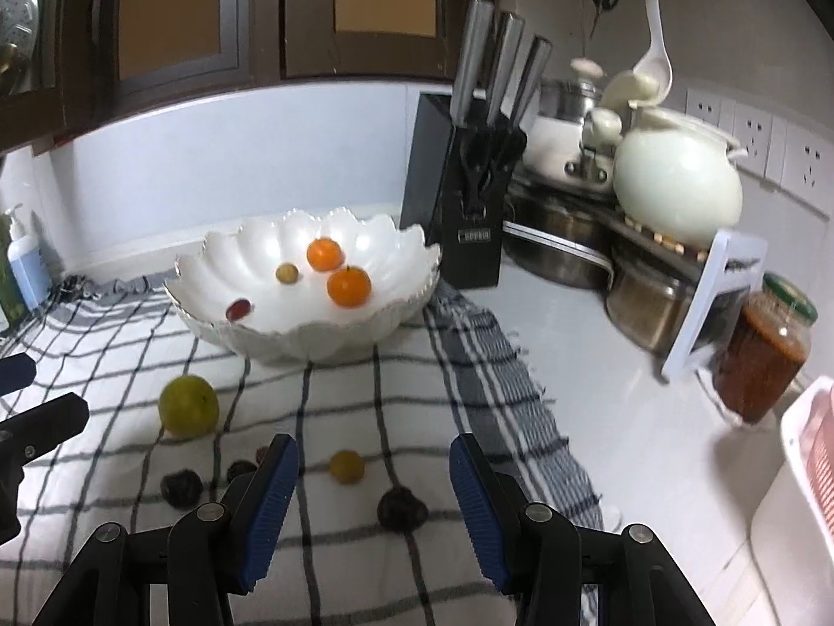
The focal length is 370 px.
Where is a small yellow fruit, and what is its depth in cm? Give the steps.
Pixel: (346, 466)
Endpoints: (328, 466), (365, 469)
Span in the image = sqrt((365 - 328)^2 + (469 - 466)^2) = 37 px
Physical span ≈ 2.4 cm
Distance from the camera = focal length * physical span / span in the image = 370 * 2.4 / 37 = 24.0 cm
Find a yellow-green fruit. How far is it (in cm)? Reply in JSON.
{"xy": [189, 407], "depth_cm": 23.3}
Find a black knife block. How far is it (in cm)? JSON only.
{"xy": [464, 195], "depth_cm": 37.4}
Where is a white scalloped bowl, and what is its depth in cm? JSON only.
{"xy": [405, 314], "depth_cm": 30.1}
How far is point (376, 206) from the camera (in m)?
0.542
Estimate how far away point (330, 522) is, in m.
0.205
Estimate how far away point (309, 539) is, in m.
0.196
